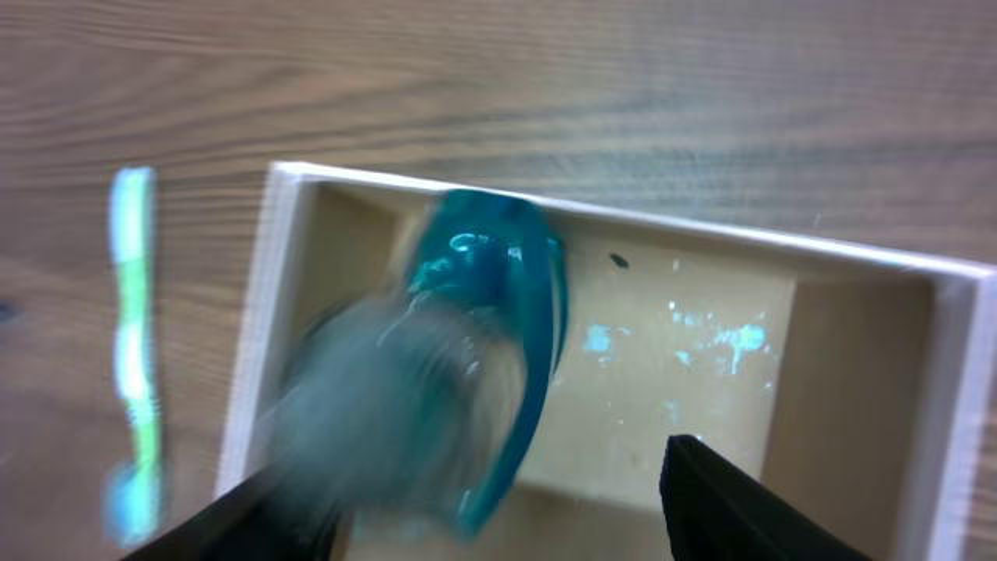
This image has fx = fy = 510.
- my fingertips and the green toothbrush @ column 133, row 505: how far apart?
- 266 millimeters
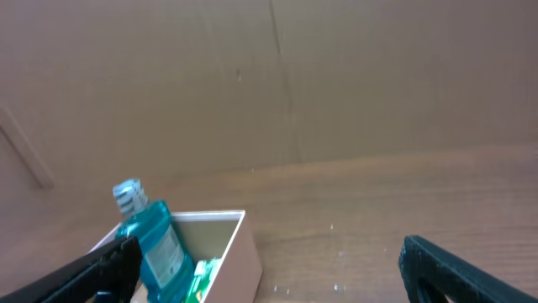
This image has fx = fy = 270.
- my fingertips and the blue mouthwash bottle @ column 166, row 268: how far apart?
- 297 millimeters
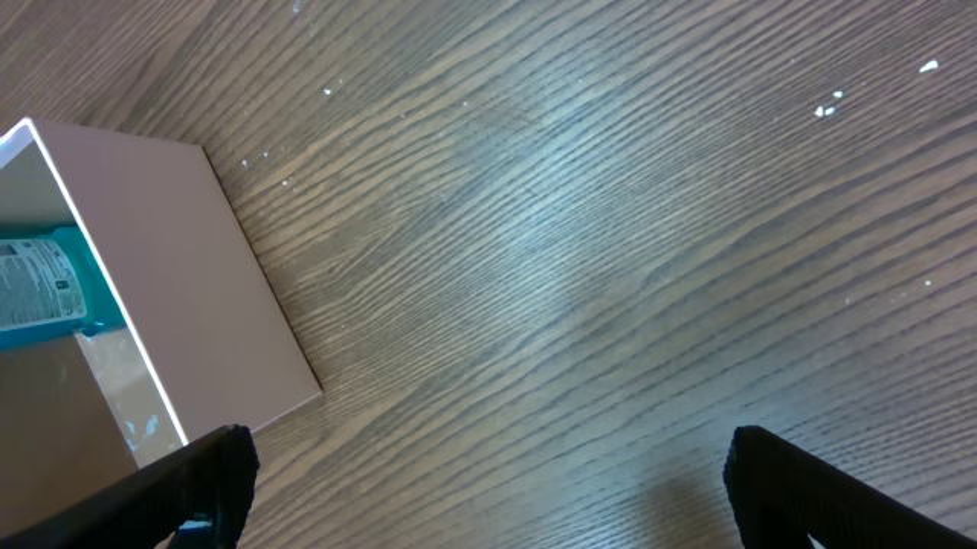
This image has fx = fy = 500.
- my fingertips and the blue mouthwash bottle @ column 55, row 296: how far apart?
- 337 millimeters
